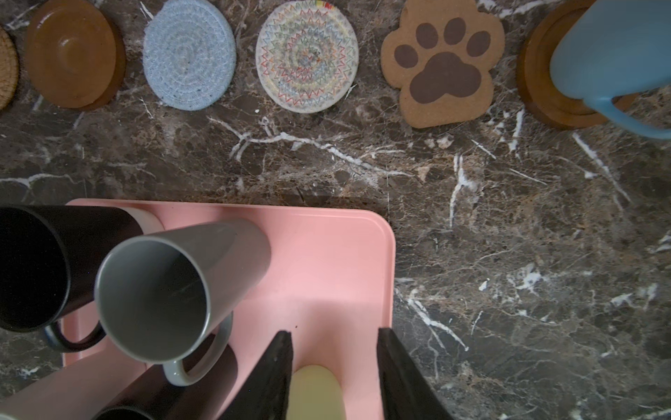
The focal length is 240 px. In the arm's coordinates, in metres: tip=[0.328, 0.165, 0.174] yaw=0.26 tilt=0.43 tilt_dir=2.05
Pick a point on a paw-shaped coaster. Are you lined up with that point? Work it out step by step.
Paw-shaped coaster: at (444, 48)
Where the gripper would land: (347, 251)
Offset right in the picture ≈ 0.095 m
Offset up in the picture ≈ 0.191 m
Picture right, in the arm's axes = (cos(yaw), sin(yaw)) = (cos(0.26), sin(0.26)) = (0.966, 0.257)
Picture up, in the arm's axes = (-sin(yaw), cos(yaw)) = (-0.257, 0.966)
Move = offset right * picture right + offset up * picture up = 0.095 * (0.966, 0.257) + 0.191 * (-0.257, 0.966) = (0.043, 0.209) m
Target = tip + move = (0.328, 0.165) + (0.043, 0.209) = (0.371, 0.374) m
Distance to move = sqrt(0.043^2 + 0.209^2) = 0.213 m
Lined up (within 0.02 m)? 0.213 >= 0.02, so no
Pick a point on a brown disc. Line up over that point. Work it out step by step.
Brown disc: at (560, 111)
Where the gripper would land: (347, 251)
Offset right in the picture ≈ 0.202 m
Offset up in the picture ≈ 0.130 m
Picture right, in the arm's axes = (cos(yaw), sin(yaw)) = (cos(0.26), sin(0.26)) = (0.966, 0.257)
Picture up, in the arm's axes = (-sin(yaw), cos(yaw)) = (-0.257, 0.966)
Move = offset right * picture right + offset up * picture up = 0.202 * (0.966, 0.257) + 0.130 * (-0.257, 0.966) = (0.162, 0.177) m
Target = tip + move = (0.328, 0.165) + (0.162, 0.177) = (0.490, 0.342) m
Distance to move = sqrt(0.162^2 + 0.177^2) = 0.240 m
Lined up already (within 0.02 m)? 0.240 >= 0.02, so no
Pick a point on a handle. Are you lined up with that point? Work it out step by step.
Handle: at (182, 378)
Where the gripper would land: (347, 251)
Offset right in the picture ≈ -0.116 m
Offset up in the picture ≈ -0.067 m
Picture right, in the arm's axes = (cos(yaw), sin(yaw)) = (cos(0.26), sin(0.26)) = (0.966, 0.257)
Picture up, in the arm's axes = (-sin(yaw), cos(yaw)) = (-0.257, 0.966)
Move = offset right * picture right + offset up * picture up = -0.116 * (0.966, 0.257) + (-0.067) * (-0.257, 0.966) = (-0.095, -0.095) m
Target = tip + move = (0.328, 0.165) + (-0.095, -0.095) = (0.233, 0.070) m
Distance to move = sqrt((-0.095)^2 + (-0.095)^2) = 0.134 m
Lined up (within 0.02 m)? 0.134 >= 0.02, so no
